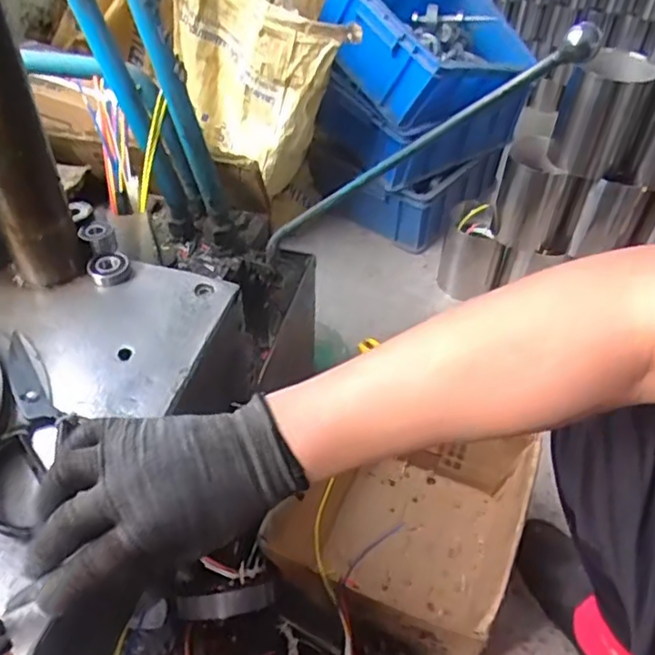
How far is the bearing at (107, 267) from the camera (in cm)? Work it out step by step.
Edges: (86, 269), (132, 269)
True size ≈ 4.5 cm
Apparent size = 132 - 86 = 46 px
Focal length ≈ 620 px
Depth = focal length * true size / apparent size = 620 * 4.5 / 46 = 60.7 cm
